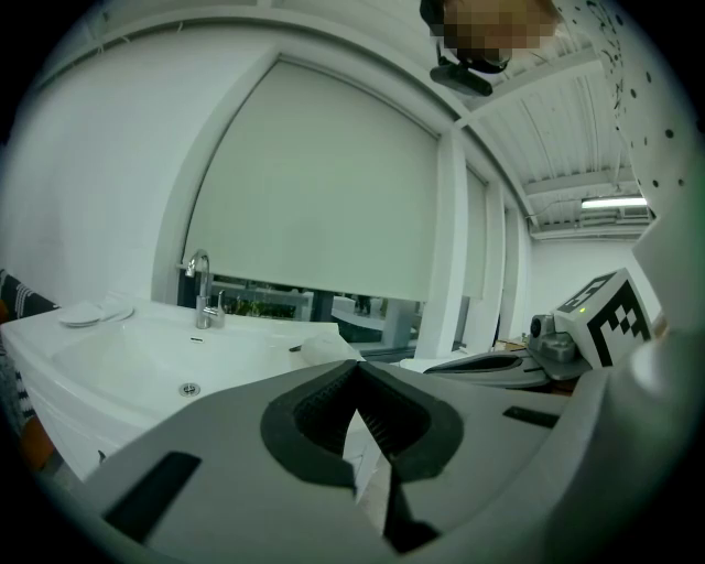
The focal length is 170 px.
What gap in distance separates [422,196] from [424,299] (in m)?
0.770

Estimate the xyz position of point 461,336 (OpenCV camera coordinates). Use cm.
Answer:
(132.3, 66.1, 181.3)

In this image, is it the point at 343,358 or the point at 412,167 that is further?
the point at 412,167

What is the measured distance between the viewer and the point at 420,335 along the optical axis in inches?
48.05

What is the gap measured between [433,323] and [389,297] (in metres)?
0.427

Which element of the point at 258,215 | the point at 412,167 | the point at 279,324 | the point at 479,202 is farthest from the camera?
the point at 479,202

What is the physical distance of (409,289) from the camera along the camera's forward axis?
3.637 ft

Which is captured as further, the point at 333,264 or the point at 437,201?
the point at 437,201

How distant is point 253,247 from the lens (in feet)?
2.262

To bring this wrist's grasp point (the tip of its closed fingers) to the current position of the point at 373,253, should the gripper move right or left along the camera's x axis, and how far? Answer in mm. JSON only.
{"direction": "right", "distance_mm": 107}

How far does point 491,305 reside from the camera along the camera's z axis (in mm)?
1572

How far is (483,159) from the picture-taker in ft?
4.208

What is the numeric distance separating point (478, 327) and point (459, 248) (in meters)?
1.164

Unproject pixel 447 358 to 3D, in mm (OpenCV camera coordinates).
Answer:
(728, 588, 1137)

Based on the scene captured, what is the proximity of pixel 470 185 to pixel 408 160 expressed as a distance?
1000 mm

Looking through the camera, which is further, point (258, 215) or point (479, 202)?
point (479, 202)

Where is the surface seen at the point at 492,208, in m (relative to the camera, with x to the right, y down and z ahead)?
(1.685, -0.912, 1.580)

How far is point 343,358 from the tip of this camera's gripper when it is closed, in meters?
0.325

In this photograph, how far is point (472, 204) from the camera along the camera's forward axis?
1470 mm

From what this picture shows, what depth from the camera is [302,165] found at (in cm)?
73.8

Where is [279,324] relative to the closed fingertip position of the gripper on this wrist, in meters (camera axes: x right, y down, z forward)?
(-0.294, 0.103, 0.482)

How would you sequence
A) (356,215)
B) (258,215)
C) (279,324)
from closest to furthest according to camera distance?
(279,324)
(258,215)
(356,215)

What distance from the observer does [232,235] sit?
2.106 ft

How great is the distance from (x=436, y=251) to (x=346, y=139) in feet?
3.260

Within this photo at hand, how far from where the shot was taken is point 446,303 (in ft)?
3.550

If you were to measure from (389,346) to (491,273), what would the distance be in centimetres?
144.5

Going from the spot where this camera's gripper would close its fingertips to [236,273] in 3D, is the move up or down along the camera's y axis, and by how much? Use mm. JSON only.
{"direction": "up", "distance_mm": 98}
